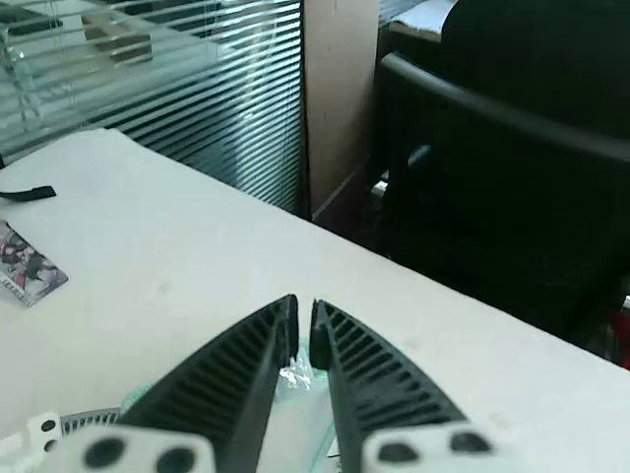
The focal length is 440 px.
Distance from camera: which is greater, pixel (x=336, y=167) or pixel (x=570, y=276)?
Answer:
pixel (x=336, y=167)
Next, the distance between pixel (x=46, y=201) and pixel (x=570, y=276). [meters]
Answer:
approx. 0.818 meters
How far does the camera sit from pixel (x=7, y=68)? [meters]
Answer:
approx. 0.659 meters
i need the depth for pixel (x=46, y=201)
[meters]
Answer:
approx. 0.614 meters
